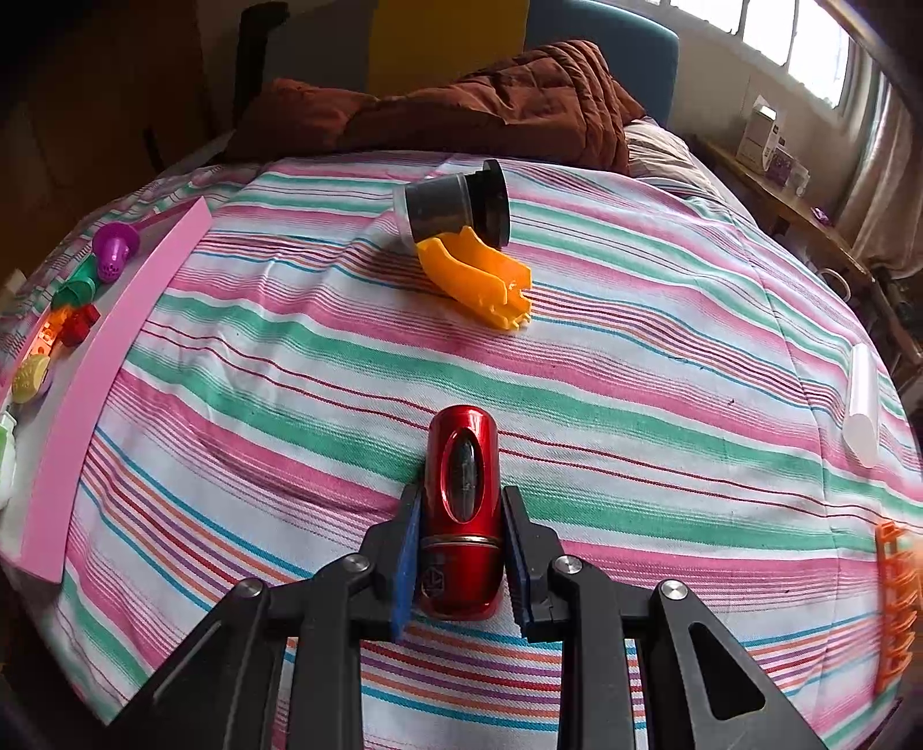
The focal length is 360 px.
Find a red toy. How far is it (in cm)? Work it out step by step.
Pixel: (462, 517)
Endpoints: (423, 511), (501, 513)
Size in the image = √((501 - 423)² + (513 - 511)²) = 78 px
Actual size ≈ 2.4 cm
Depth = focal length × actual size / size in the image = 360 × 2.4 / 78 = 11.1 cm
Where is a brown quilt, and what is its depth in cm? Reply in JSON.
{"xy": [466, 115], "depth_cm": 27.4}
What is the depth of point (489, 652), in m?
0.094
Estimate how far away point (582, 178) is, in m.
0.278
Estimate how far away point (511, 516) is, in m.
0.101
